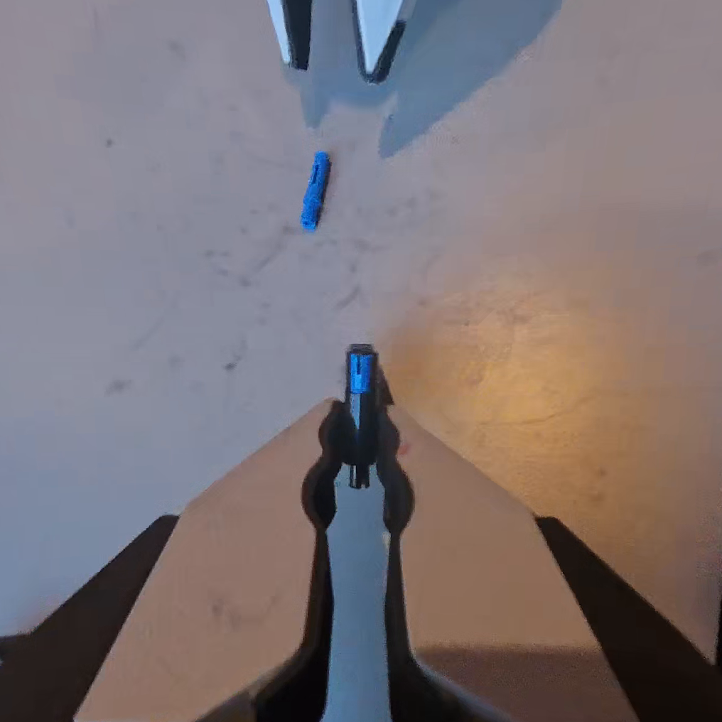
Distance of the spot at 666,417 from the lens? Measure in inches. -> The distance between the lens and the spot at 666,417 is 5.9in.
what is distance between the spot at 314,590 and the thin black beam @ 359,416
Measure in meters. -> As the crow flies, the spot at 314,590 to the thin black beam @ 359,416 is 0.059m.
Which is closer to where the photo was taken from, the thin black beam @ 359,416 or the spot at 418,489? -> For the thin black beam @ 359,416 versus the spot at 418,489, closer to the camera is the spot at 418,489.
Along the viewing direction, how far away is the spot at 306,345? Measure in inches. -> Seen from the camera, the spot at 306,345 lies at a depth of 7.2in.
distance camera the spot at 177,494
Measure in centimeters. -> The estimated depth of the spot at 177,494 from the camera is 17.8cm.
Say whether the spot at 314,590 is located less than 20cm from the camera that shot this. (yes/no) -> yes
